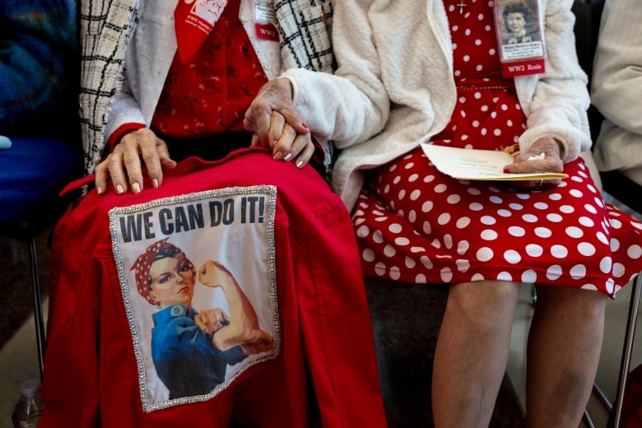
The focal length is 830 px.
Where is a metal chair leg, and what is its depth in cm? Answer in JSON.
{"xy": [37, 304], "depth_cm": 130.0}
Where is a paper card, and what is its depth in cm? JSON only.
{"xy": [477, 165], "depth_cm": 120.3}
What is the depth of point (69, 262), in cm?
110.1
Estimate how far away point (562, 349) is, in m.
1.141
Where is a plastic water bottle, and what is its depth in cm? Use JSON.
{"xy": [28, 405], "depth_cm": 130.8}
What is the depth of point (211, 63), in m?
1.290
